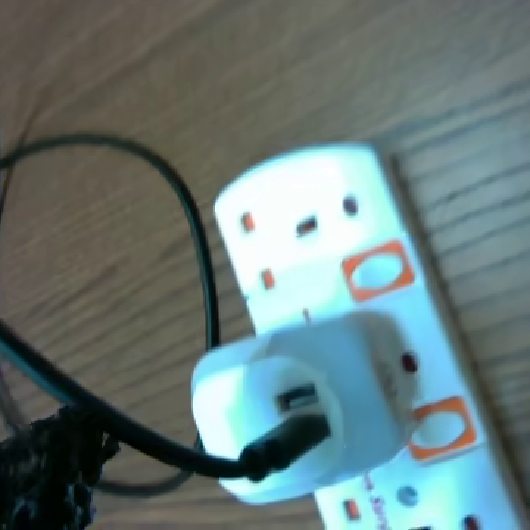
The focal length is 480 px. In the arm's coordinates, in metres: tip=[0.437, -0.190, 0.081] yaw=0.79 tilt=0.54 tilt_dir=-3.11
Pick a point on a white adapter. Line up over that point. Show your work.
White adapter: at (323, 368)
Where the gripper would land: (389, 381)
Error right in the image ~ -0.016 m
Error up in the image ~ 0.004 m
Image right, in the arm's axes = (cos(yaw), sin(yaw)) = (cos(0.79), sin(0.79)) = (0.704, 0.710)
Image up, in the arm's axes = (-sin(yaw), cos(yaw)) = (-0.710, 0.704)
Move = error right * image right + error up * image up = -0.016 * (0.704, 0.710) + 0.004 * (-0.710, 0.704) = (-0.014, -0.009) m
Goal = tip + move = (0.437, -0.190) + (-0.014, -0.009) = (0.423, -0.199) m
Length of the move = sqrt((-0.014)**2 + (-0.009)**2) = 0.017 m
Lined up already (within 0.02 m)? 0.017 < 0.02, so yes
